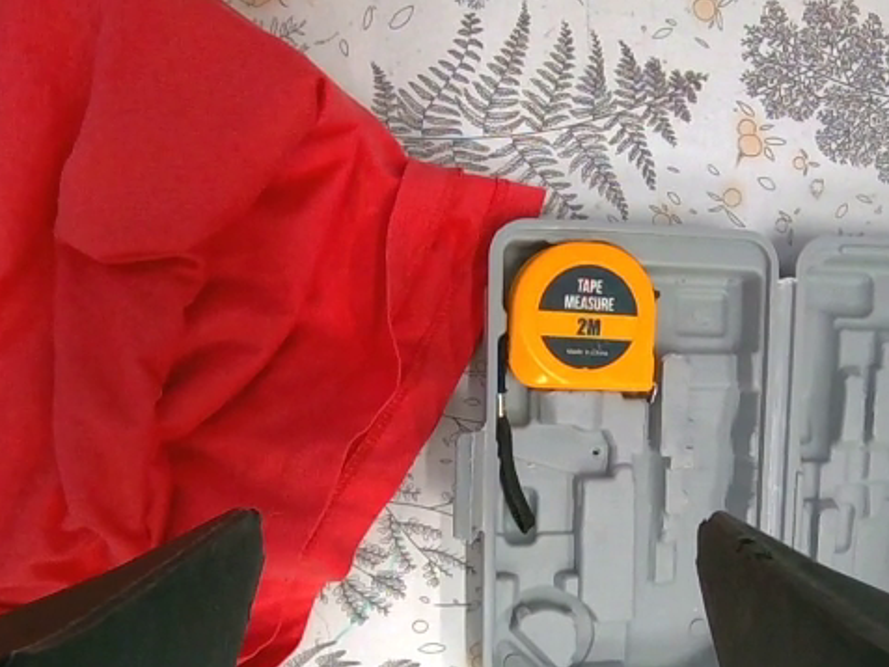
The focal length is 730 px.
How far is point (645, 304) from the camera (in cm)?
28.5
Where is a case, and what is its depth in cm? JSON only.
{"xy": [845, 405], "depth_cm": 31.3}
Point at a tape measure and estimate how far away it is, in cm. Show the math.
Position in the image: (584, 295)
Endpoints: (579, 389), (585, 242)
Span in the image = √((585 − 579)² + (389 − 242)²) = 147 px
True span ≈ 5.7 cm
Distance from the camera = focal length × true span ÷ span in the image = 730 × 5.7 ÷ 147 = 28.3 cm
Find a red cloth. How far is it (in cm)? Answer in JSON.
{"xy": [189, 299], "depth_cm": 25.7}
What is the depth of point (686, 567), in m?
0.318
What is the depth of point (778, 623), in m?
0.109
